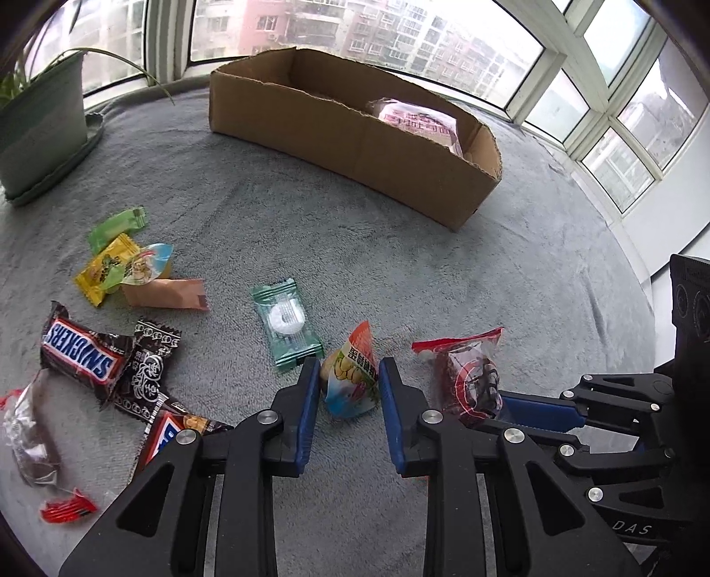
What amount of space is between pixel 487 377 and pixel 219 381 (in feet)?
0.424

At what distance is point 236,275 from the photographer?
0.144m

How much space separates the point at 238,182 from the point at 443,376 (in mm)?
187

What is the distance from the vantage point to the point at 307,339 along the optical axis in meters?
0.134

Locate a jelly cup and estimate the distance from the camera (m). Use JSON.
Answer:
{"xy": [350, 381], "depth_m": 0.105}

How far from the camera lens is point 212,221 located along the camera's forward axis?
6.13 inches

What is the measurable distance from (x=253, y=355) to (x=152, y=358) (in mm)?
51

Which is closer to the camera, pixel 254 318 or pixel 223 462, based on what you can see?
pixel 223 462

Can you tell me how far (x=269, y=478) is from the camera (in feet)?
0.200

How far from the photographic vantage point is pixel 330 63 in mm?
248

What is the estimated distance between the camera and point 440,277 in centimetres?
18.6

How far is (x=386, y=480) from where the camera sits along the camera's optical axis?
0.371ft

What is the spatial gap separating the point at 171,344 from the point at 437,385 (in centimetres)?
14.4

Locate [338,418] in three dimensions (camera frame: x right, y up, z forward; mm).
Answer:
(-6, -60, 123)

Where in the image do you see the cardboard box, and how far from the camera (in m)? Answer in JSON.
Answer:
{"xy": [355, 147], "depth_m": 0.180}

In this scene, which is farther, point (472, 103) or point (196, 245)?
point (472, 103)

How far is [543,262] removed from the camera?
0.824 feet

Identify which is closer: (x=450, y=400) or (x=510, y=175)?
(x=450, y=400)

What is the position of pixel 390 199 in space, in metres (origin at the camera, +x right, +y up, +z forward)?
(0.033, 0.078, 0.212)
